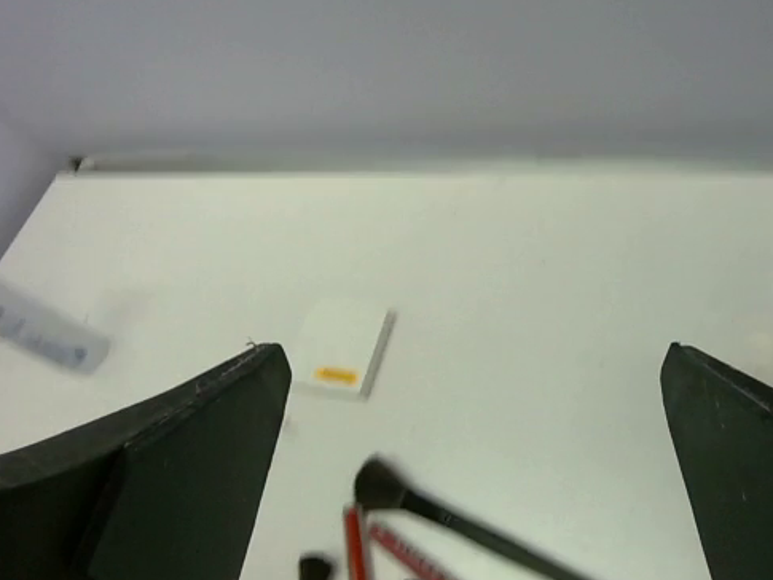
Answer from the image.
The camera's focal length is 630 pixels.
(1) If someone pokes the left side of the long black brush at (477, 529) from the camera's perspective, does it slide farther or closer with respect to the red pencils at (353, 577)?
Solution: Farther.
(2) Once the picture is given a quarter turn to the right, is the long black brush at (477, 529) positioned higher or lower than the red pencils at (353, 577)?
Solution: Lower.
